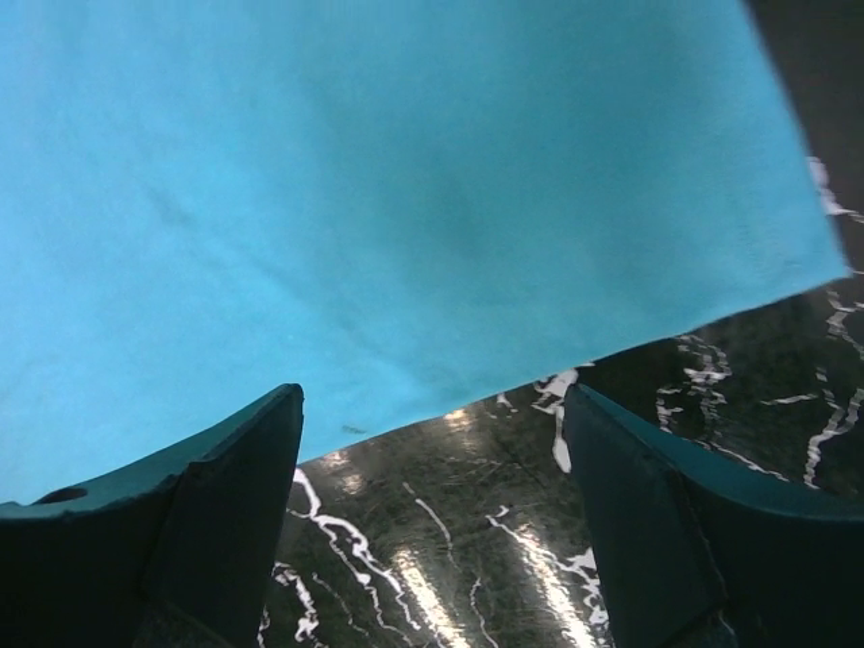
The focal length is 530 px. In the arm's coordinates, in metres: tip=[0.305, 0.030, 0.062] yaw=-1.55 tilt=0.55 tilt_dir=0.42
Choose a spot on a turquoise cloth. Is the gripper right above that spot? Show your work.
Turquoise cloth: at (402, 208)
Spot straight below the gripper: (465, 334)
Gap right in the image ≈ -0.021 m
Gap up in the image ≈ 0.045 m
Image right, in the arm's axes = (cos(yaw), sin(yaw)) = (cos(-1.55), sin(-1.55)) = (0.021, -1.000)
Image up, in the arm's axes = (-sin(yaw), cos(yaw)) = (1.000, 0.021)
Move = gap right × image right + gap up × image up = -0.021 × (0.021, -1.000) + 0.045 × (1.000, 0.021) = (0.045, 0.022) m
Goal = tip + move = (0.305, 0.030) + (0.045, 0.022) = (0.350, 0.052) m
Length of the move = √(0.045² + 0.022²) = 0.050 m
Lined up (within 0.02 m)? 0.050 ≥ 0.02, so no
